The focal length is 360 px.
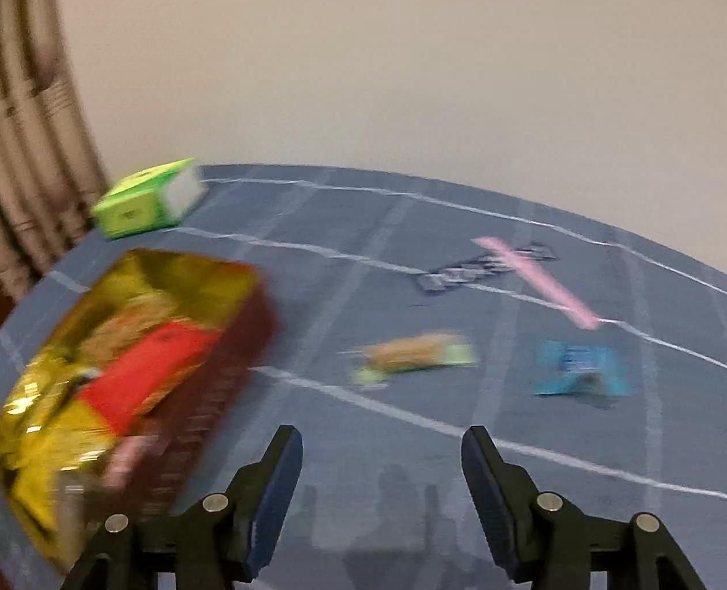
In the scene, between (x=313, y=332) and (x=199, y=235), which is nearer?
(x=313, y=332)

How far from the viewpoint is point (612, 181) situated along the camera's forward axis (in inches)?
12.16

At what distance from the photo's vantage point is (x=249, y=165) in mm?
516

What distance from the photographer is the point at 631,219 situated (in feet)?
1.048

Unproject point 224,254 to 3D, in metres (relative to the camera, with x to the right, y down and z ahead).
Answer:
(-0.140, -0.044, 0.339)

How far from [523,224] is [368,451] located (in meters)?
0.274

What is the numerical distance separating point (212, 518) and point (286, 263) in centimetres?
26.7

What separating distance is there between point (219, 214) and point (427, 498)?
38.0cm

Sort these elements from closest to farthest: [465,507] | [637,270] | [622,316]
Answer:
[465,507] < [622,316] < [637,270]

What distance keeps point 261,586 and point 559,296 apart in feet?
0.951

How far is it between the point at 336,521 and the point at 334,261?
0.695 feet

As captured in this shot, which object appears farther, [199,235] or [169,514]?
[199,235]

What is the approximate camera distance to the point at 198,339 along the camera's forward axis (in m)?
0.244

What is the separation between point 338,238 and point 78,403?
266mm

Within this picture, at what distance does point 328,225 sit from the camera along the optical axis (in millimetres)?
354

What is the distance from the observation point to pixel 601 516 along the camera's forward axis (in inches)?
5.32

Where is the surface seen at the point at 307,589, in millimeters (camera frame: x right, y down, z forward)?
(-30, 143, 129)

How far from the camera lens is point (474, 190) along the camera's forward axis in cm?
39.1

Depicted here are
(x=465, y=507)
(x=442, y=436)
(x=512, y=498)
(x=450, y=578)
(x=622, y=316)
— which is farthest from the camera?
(x=622, y=316)

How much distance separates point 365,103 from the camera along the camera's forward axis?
1.283ft

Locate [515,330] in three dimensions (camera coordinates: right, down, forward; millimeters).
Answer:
(109, 23, 238)

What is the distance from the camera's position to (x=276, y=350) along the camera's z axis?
244 millimetres

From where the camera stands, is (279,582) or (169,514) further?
(169,514)
